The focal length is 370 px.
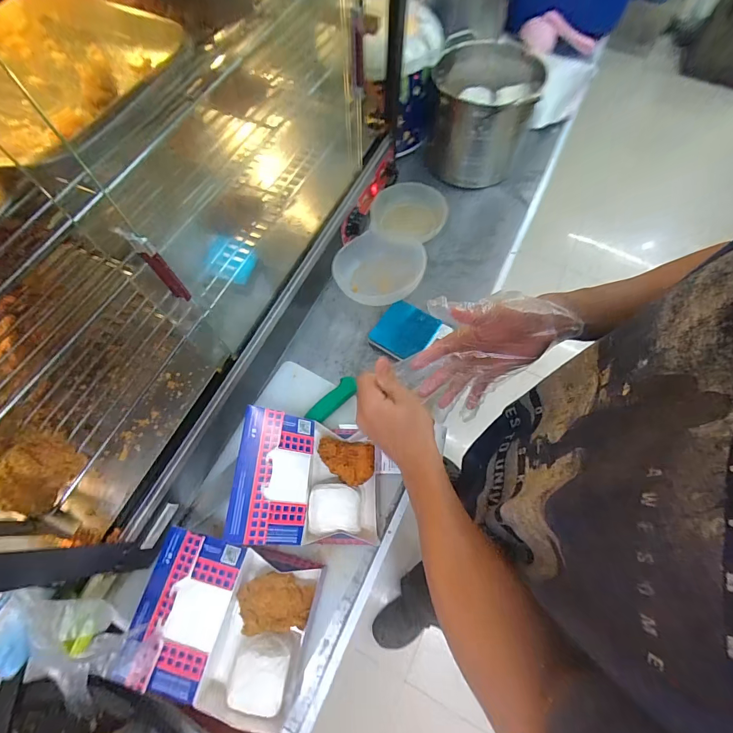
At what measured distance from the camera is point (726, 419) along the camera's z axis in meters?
0.191

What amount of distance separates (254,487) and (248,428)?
0.078m

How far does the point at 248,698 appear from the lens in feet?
1.473

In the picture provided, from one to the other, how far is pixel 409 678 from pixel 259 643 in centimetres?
101.8

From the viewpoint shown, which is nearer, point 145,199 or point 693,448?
point 693,448

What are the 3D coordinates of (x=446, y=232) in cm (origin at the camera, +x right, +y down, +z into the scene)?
(16.8, -28.3, 78.0)

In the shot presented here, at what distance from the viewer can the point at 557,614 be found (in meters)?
0.272

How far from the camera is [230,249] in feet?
2.008

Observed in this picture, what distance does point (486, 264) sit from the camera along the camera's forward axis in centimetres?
75.7

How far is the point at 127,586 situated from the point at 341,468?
0.366 m

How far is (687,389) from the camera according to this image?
0.222 meters

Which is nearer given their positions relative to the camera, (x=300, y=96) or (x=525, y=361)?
(x=525, y=361)

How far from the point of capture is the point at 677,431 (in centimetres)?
21.6

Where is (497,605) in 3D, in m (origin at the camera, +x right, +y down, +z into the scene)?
(0.116, 0.211, 0.327)

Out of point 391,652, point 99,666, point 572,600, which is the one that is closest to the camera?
point 572,600

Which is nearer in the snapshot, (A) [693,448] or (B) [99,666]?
(A) [693,448]

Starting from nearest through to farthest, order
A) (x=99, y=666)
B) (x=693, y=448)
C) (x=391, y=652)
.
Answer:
(x=693, y=448) < (x=99, y=666) < (x=391, y=652)

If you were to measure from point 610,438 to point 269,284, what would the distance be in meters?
0.599

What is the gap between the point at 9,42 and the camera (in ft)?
1.128

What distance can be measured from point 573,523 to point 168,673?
1.630 ft

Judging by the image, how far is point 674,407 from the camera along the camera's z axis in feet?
0.740

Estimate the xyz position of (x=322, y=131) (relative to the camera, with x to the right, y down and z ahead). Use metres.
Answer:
(-0.096, -0.511, 0.804)

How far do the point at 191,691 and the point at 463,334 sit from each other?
1.754 feet
